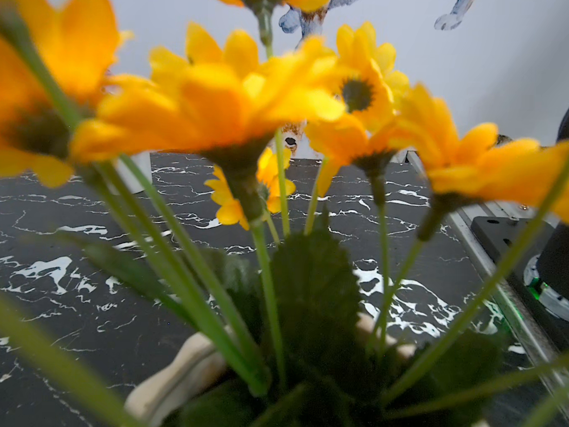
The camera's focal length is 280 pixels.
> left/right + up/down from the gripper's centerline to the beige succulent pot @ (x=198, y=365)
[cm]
Needs 3.4 centimetres left and 0.8 centimetres up to point at the beige succulent pot @ (x=198, y=365).
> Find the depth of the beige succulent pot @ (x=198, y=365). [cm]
Its depth is about 9.4 centimetres.
